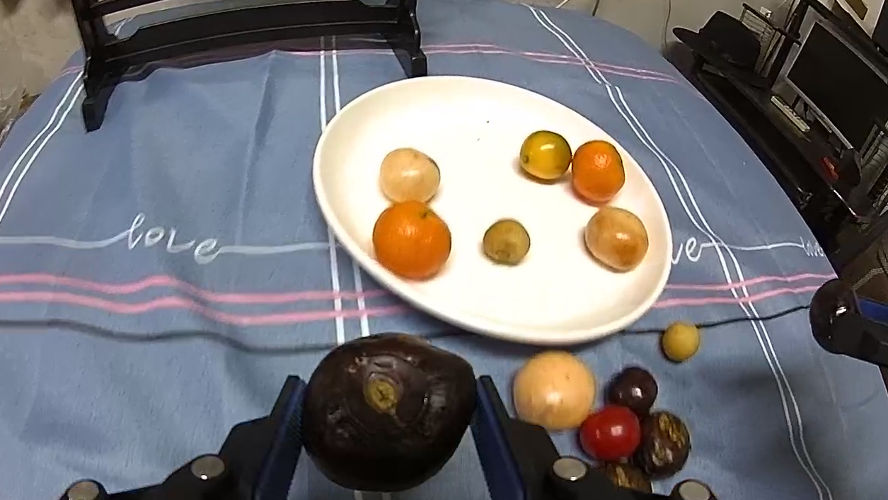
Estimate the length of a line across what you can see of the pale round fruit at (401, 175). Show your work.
True size ≈ 3.9 cm
Edges: (379, 175), (439, 175)
Apparent size = 439 − 379 = 60 px
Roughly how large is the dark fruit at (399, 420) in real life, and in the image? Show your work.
True size ≈ 4.3 cm
Edges: (309, 380), (457, 446)
Apparent size = √((457 − 309)² + (446 − 380)²) = 162 px
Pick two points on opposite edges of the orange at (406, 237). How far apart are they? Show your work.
True size ≈ 4.3 cm
Edges: (376, 222), (447, 257)
Apparent size = √((447 − 376)² + (257 − 222)²) = 79 px
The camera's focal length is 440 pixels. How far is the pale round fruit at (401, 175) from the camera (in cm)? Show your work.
Distance from the camera = focal length × true size / apparent size = 440 × 3.9 / 60 = 28.6 cm
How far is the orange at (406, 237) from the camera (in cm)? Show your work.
Distance from the camera = focal length × true size / apparent size = 440 × 4.3 / 79 = 23.9 cm
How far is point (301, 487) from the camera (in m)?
0.186
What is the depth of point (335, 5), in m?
0.395
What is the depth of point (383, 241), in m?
0.234
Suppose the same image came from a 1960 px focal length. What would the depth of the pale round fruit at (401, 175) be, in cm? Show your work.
Distance from the camera = focal length × true size / apparent size = 1960 × 3.9 / 60 = 127.4 cm
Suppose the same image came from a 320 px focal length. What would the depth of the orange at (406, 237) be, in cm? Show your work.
Distance from the camera = focal length × true size / apparent size = 320 × 4.3 / 79 = 17.4 cm
